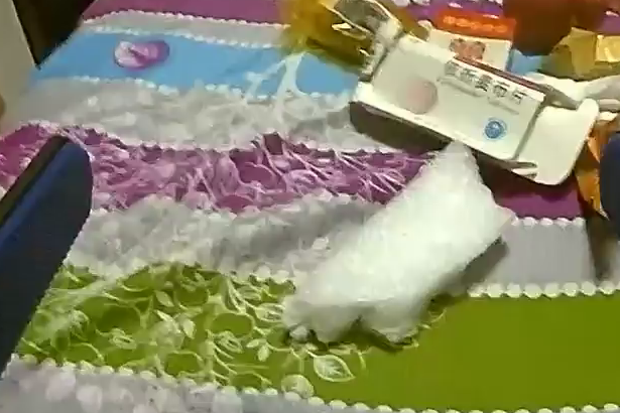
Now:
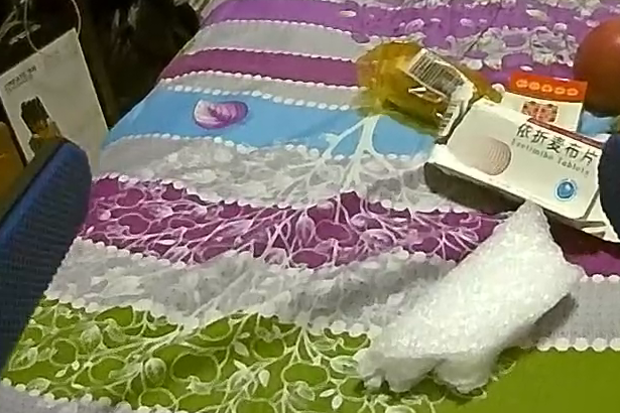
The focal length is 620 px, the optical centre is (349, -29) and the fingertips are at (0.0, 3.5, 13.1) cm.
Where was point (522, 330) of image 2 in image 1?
[452, 276]
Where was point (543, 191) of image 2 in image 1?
[471, 131]
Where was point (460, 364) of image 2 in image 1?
[388, 311]
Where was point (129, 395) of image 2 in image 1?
[54, 351]
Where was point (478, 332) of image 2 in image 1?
[406, 278]
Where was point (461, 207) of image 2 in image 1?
[386, 147]
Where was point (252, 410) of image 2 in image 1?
[178, 364]
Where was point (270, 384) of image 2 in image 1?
[196, 335]
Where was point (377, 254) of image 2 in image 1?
[300, 197]
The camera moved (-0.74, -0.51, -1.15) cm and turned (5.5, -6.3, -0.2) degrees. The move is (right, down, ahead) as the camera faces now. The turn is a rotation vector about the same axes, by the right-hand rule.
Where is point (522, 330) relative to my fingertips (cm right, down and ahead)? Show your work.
In image 1: (452, 276)
Lens distortion: too large to triangulate
Depth: about 23.3 cm
Right of the camera: about 7.7 cm
Down from the camera: about 15.9 cm
From the fingertips = (right, down, depth) - fingertips = (7.7, 15.9, 23.3) - (0.0, 3.5, 13.1) = (7.7, 12.4, 10.2) cm
Between the fingers? no
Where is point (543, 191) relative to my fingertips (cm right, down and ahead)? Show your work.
In image 1: (471, 131)
Lens distortion: too large to triangulate
Depth: about 32.2 cm
Right of the camera: about 11.0 cm
Down from the camera: about 12.5 cm
From the fingertips = (right, down, depth) - fingertips = (11.0, 12.5, 32.2) - (0.0, 3.5, 13.1) = (11.0, 9.0, 19.1) cm
Between the fingers? no
